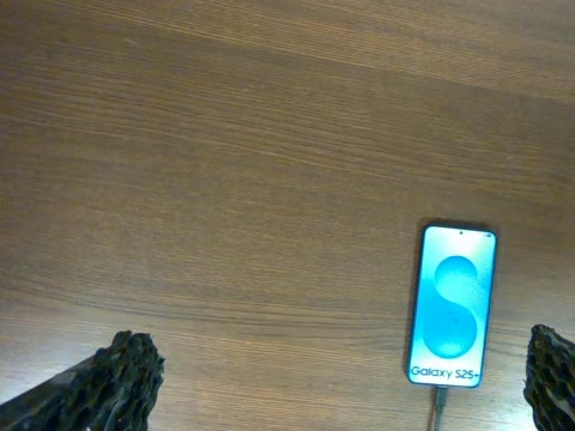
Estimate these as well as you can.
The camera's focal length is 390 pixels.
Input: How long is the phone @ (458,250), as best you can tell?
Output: close to 16.0 cm
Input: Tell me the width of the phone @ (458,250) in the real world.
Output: Best guess: 7.5 cm.
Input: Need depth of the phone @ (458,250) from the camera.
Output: Somewhere near 38.3 cm.
